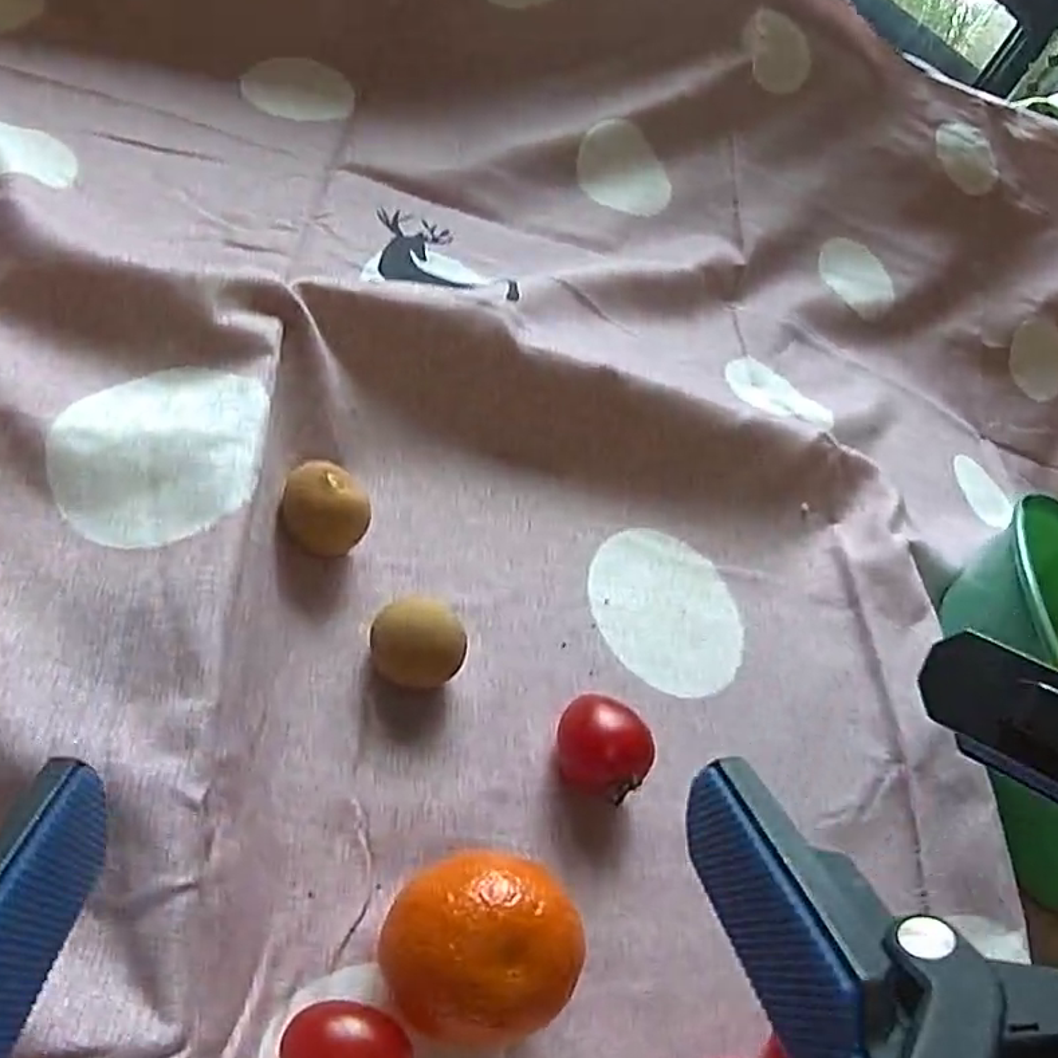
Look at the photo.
the yellow-green fruit @ <417, 642> grasp width ... 26 mm
3D dist the green bowl @ <1050, 575> to the orange fruit @ <484, 939> ... 380 mm
larger camera distance the green bowl or the orange fruit @ <484, 939> ... The green bowl
